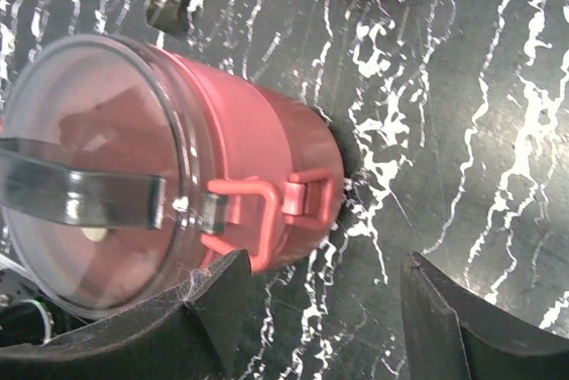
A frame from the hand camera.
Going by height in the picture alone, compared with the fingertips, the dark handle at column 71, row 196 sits higher.
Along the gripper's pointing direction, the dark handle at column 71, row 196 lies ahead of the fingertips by 3.7cm.
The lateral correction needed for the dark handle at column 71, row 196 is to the left.
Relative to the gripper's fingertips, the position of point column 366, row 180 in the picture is higher.
